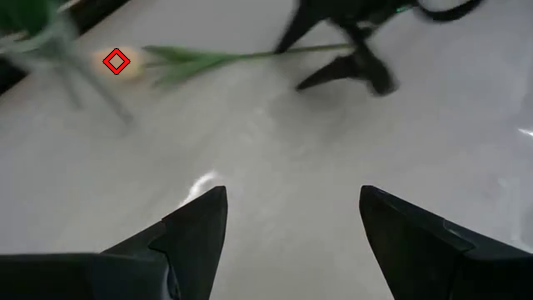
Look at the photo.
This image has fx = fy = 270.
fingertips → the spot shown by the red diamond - 30.0 centimeters.
